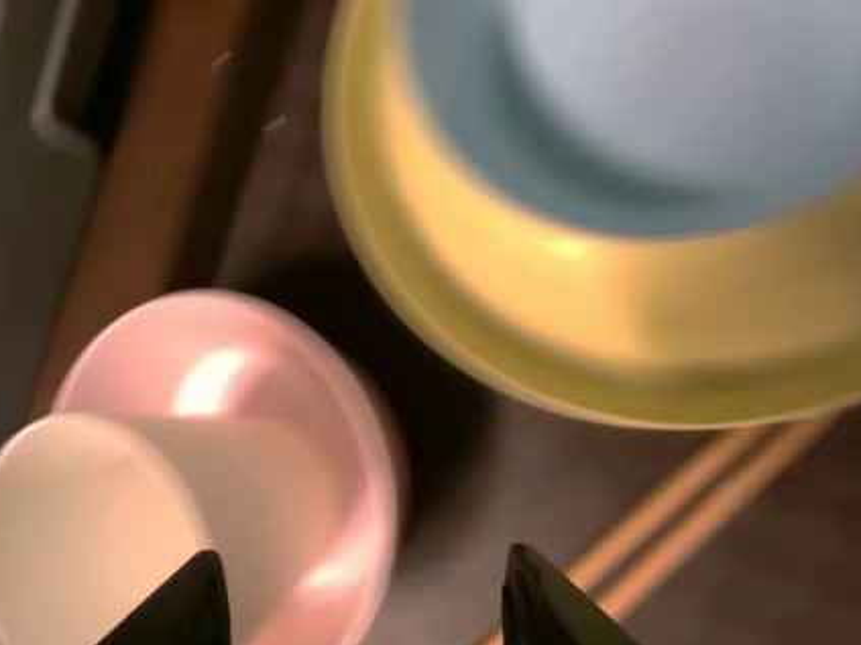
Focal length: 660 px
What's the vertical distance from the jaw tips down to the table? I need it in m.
I'd estimate 0.119 metres.
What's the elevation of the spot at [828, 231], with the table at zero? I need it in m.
It's 0.000 metres up.
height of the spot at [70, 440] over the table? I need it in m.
It's 0.078 metres up.
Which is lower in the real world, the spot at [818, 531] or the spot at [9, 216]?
It's the spot at [818, 531].
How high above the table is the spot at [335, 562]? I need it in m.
It's 0.029 metres up.
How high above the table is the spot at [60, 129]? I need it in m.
Its height is 0.024 metres.
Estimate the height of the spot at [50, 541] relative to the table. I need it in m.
It's 0.073 metres up.
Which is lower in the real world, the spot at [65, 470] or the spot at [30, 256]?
It's the spot at [30, 256].
